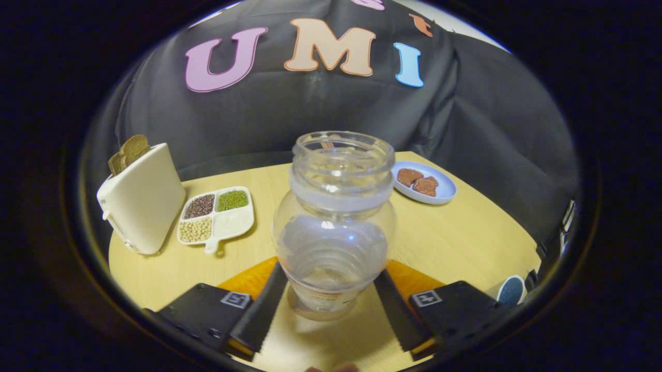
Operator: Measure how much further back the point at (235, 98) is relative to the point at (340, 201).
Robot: The difference in camera distance, the point at (235, 98) minus the point at (340, 201), is 31.4 centimetres.
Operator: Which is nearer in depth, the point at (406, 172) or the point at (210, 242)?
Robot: Comparing the point at (406, 172) with the point at (210, 242), the nearer to the camera is the point at (210, 242).
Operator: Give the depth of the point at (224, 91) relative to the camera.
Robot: Measured from the camera, the point at (224, 91) is 34.6 centimetres away.
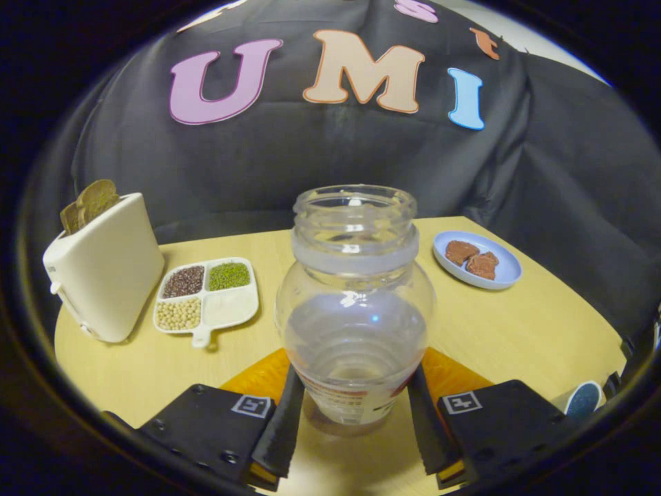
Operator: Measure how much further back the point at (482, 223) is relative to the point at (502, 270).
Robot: The difference in camera distance, the point at (482, 223) minus the point at (502, 270), is 39.2 centimetres.
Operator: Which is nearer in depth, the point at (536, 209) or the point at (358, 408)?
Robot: Comparing the point at (536, 209) with the point at (358, 408), the nearer to the camera is the point at (358, 408).
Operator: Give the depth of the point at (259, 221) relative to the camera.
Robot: Measured from the camera, the point at (259, 221) is 58.0 centimetres away.
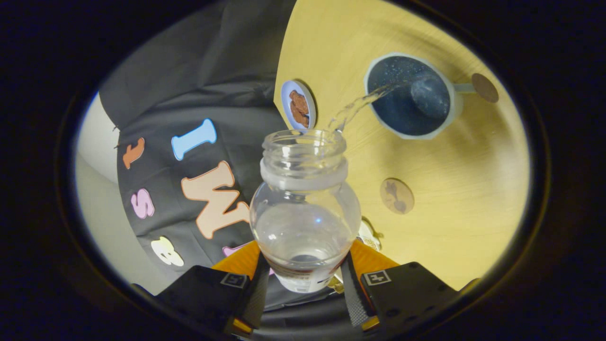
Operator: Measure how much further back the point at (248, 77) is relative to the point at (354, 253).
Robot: The difference in camera distance, the point at (248, 77) minus the point at (354, 253), is 61.0 centimetres.
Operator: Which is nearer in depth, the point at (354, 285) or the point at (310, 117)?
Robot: Comparing the point at (354, 285) with the point at (310, 117), the nearer to the camera is the point at (354, 285).
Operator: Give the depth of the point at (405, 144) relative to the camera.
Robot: Measured from the camera, the point at (405, 144) is 20.5 centimetres away.
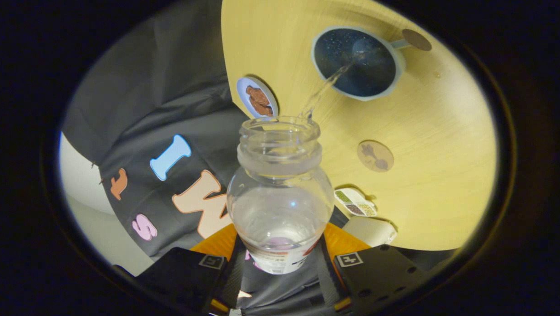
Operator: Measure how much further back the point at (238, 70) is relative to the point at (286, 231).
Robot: The difference in camera distance, the point at (238, 70) minus the point at (286, 231), is 33.4 centimetres.
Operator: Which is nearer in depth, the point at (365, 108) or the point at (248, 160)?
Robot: Comparing the point at (365, 108) with the point at (248, 160), the nearer to the camera is the point at (248, 160).
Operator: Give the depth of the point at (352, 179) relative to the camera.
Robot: Measured from the camera, the point at (352, 179) is 38.2 centimetres away.
